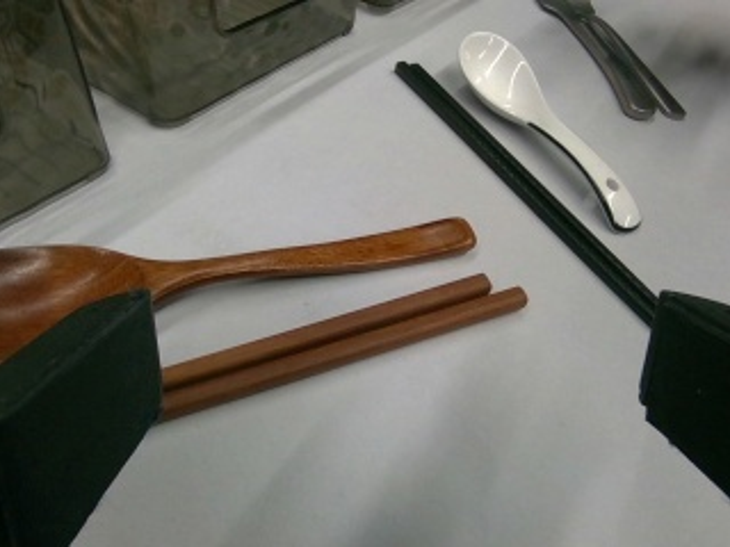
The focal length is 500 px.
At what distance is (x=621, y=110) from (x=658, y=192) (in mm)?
70

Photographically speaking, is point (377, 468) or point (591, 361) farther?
point (591, 361)

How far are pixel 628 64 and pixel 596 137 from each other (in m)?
0.089

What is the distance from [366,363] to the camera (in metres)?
0.157

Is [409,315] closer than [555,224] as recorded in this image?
Yes

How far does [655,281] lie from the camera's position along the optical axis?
197 millimetres

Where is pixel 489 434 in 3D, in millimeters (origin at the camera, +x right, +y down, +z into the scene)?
(37, 48, 147)

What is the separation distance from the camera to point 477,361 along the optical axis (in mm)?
163

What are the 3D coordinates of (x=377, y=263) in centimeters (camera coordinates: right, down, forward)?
(0.4, -0.4, 17.8)

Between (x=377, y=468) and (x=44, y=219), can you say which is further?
(x=44, y=219)

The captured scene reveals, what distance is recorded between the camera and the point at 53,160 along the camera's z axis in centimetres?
17.3

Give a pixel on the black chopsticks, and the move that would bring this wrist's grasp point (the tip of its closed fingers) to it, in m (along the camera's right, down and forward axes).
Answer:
(523, 181), offset (0.063, -0.048, 0.110)

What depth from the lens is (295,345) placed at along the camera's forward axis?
15.2 centimetres

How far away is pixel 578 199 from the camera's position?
22.4 centimetres

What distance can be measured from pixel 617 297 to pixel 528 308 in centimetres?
3.8

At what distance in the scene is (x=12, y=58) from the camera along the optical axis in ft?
0.472

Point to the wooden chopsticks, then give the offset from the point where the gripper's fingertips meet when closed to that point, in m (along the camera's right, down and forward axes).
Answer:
[341, 338], offset (-0.016, 0.014, 0.046)

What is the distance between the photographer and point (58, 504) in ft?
0.201

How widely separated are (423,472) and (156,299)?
0.095 metres
